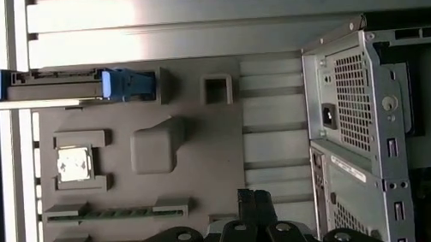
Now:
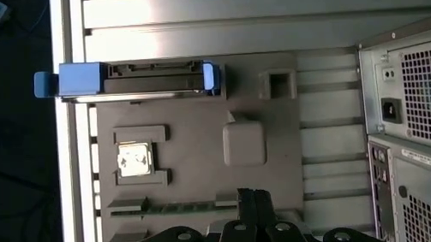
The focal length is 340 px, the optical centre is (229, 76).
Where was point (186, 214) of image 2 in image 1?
[123, 219]
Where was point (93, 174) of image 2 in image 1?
[36, 179]
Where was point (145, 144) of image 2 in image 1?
[84, 149]
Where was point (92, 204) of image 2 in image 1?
[34, 209]
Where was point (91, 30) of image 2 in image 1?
[36, 34]
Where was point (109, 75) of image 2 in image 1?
[12, 83]
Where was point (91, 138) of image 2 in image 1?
[34, 142]
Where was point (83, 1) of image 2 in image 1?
[27, 5]
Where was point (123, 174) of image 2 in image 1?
[63, 178]
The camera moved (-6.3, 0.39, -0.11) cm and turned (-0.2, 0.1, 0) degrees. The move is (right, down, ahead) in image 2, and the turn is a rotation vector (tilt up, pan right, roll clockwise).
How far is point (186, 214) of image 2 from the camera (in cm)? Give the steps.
Match in image 1: (123, 219)
Lens distortion: small
With the camera's turn undone = (123, 219) rotated by (0.2, -0.1, 0) degrees = (123, 218)
Shift in x = 123 − 186 = -63 px
Pixels from centre = 123 − 229 = -106 px
Depth = (focal length × move right − pixels from centre × move ahead) ÷ shift = (340 × (-6.3) − (-106) × (-0.11)) ÷ (-63) = (-2142 − 11.66) ÷ (-63) = -2153.66 ÷ (-63) = 34.2 cm
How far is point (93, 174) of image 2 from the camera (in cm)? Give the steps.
Match in image 1: (36, 179)
Lens distortion: small
With the camera's turn undone = (36, 179) rotated by (0.2, -0.1, 0) degrees = (35, 178)
Shift in x = 35 − 93 = -58 px
Pixels from centre = 35 − 229 = -194 px
Depth = (focal length × move right − pixels from centre × move ahead) ÷ shift = (340 × (-6.3) − (-194) × (-0.11)) ÷ (-58) = (-2142 − 21.34) ÷ (-58) = -2163.34 ÷ (-58) = 37.3 cm
